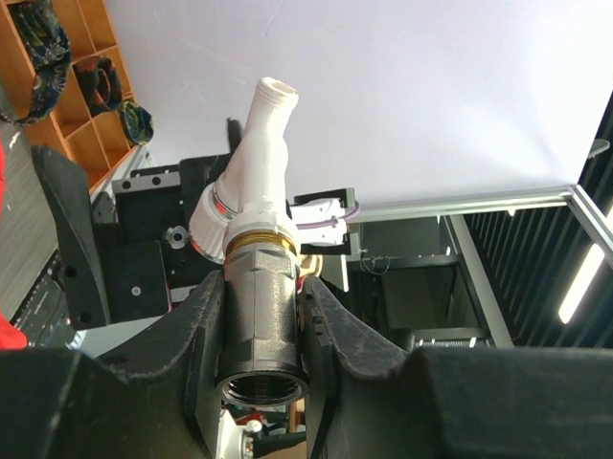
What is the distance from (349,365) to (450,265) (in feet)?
16.283

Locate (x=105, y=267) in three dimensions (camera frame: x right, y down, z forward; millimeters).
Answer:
(-130, 24, 255)

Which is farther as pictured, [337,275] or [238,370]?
[337,275]

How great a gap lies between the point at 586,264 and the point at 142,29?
3294 millimetres

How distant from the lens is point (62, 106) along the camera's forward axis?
574 millimetres

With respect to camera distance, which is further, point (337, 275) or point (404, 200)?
point (337, 275)

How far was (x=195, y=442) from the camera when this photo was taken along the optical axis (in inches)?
2.95

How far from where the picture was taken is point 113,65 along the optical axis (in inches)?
24.71

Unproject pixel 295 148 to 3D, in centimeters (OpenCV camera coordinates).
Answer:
(-2.6, -17.3, 89.0)

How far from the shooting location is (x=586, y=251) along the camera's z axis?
10.370 feet

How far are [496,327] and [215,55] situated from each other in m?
4.262

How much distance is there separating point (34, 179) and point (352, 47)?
56.6 cm

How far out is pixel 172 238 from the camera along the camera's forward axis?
274 millimetres

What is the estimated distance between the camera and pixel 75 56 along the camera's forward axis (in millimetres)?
603

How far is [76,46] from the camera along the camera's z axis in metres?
0.601

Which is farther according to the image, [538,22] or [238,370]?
[538,22]

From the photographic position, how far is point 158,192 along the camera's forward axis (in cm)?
27.3

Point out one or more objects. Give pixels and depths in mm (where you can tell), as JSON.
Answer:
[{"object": "water faucet", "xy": [262, 153]}, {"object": "metal pipe fitting", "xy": [261, 335], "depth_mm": 111}]
